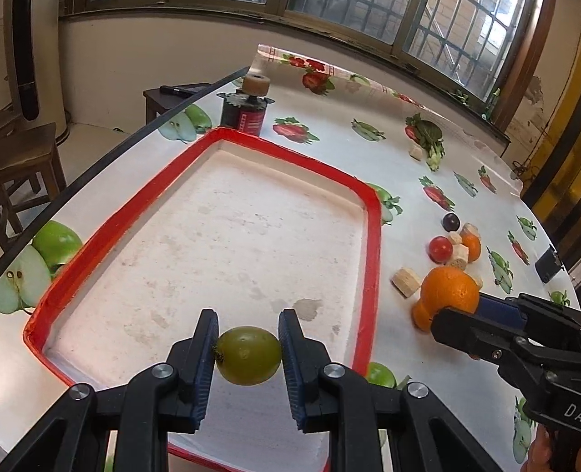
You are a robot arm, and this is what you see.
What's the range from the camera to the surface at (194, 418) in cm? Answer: roughly 6 cm
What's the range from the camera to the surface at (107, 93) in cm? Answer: roughly 134 cm
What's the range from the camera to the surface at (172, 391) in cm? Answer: roughly 7 cm
